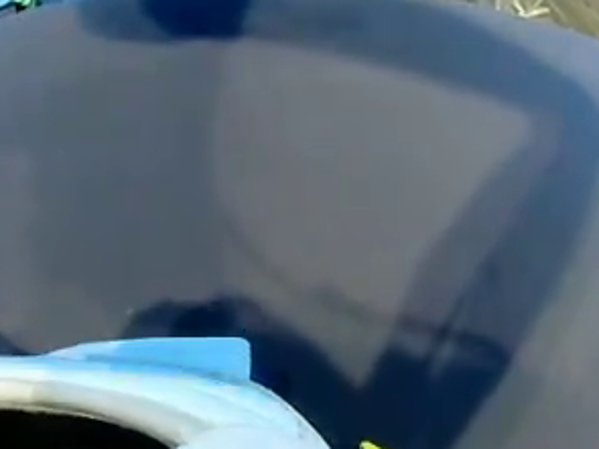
Measured from the camera, point 94,191 is 10 in away.
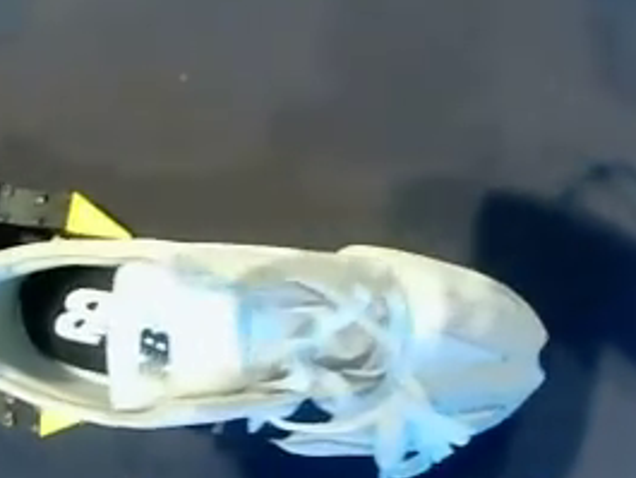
Measured from the camera, point 488,68 is 12 in away.
